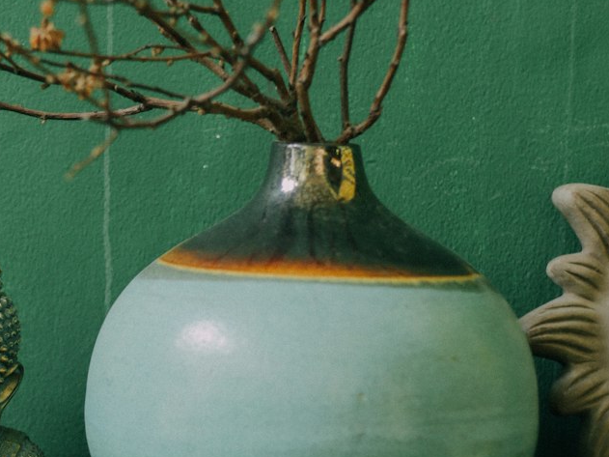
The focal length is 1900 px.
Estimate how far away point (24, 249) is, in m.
1.19
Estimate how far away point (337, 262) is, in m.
1.00
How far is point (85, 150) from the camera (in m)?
1.18
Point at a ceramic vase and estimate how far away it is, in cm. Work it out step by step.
Position in the image: (311, 388)
Edges: (90, 376), (533, 402)
Size in the image = √((533 − 90)² + (402 − 376)²) = 444 px
Real size ≈ 22.8 cm
Depth = focal length × real size / size in the image = 1900 × 22.8 / 444 = 97.6 cm
